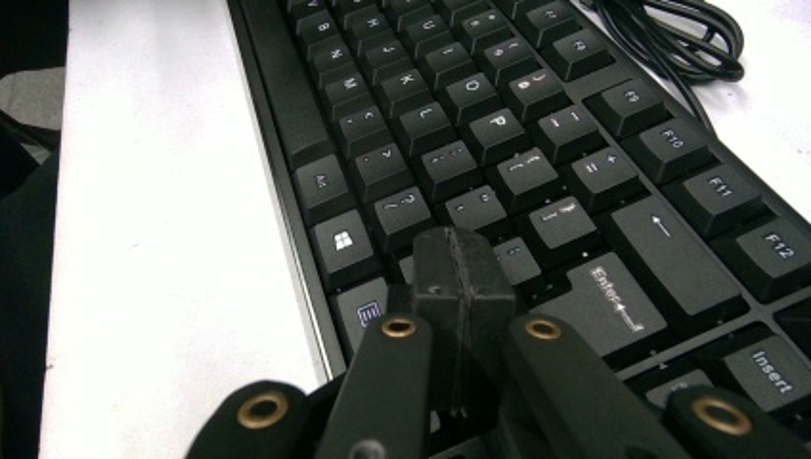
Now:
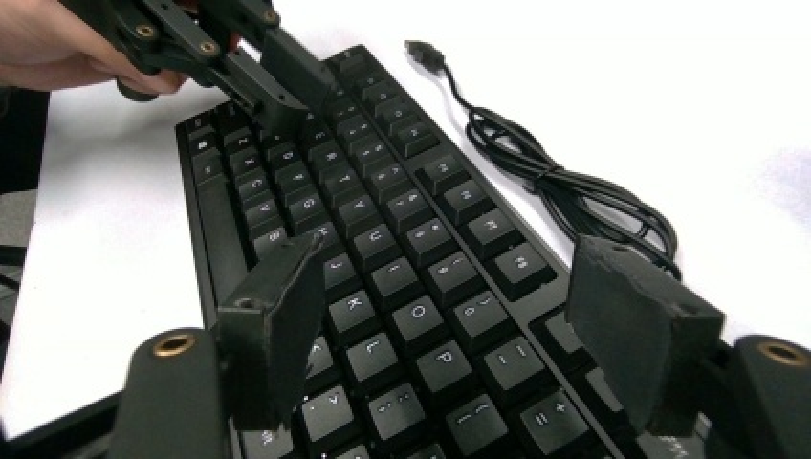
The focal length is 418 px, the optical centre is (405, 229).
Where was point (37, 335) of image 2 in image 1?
[90, 127]
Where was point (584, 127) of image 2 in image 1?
out of view
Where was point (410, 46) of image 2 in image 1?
out of view
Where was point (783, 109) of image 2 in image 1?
out of view
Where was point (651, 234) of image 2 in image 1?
[716, 37]
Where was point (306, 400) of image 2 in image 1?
[362, 159]
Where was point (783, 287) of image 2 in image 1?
out of view
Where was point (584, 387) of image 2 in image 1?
[637, 144]
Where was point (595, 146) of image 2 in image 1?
out of view
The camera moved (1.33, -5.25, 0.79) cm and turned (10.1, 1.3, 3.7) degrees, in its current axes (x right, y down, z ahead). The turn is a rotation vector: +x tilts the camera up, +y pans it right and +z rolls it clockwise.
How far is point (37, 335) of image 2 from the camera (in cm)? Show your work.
Match in image 1: (90, 127)
Lens distortion: small
Without the rotation = (90, 127) rotated by (-10.1, -1.3, -3.7) degrees = (79, 222)
Disparity in y = 222 - 335 = -113 px
Pixels from centre = 222 - 229 = -7 px
Depth = (focal length * move down - pixels from centre * move ahead) / disparity = (418 * (-5.25) - (-7) * 0.79) / (-113) = (-2194.5 - (-5.53)) / (-113) = -2188.97 / (-113) = 19.4 cm
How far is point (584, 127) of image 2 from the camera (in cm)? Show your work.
Match in image 1: out of view, so can't triangulate
Depth by eye ~ 21.5 cm
